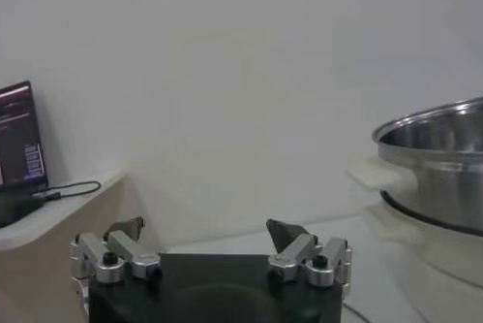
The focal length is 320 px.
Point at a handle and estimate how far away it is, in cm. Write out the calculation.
Position in the image: (380, 176)
Edges: (346, 173), (414, 175)
Size in the image = √((414 - 346)² + (175 - 173)²) = 68 px
True size ≈ 7.1 cm
Depth = focal length × true size / size in the image = 320 × 7.1 / 68 = 33.4 cm
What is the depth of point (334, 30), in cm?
63.1
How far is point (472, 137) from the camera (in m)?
0.42
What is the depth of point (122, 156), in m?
0.77
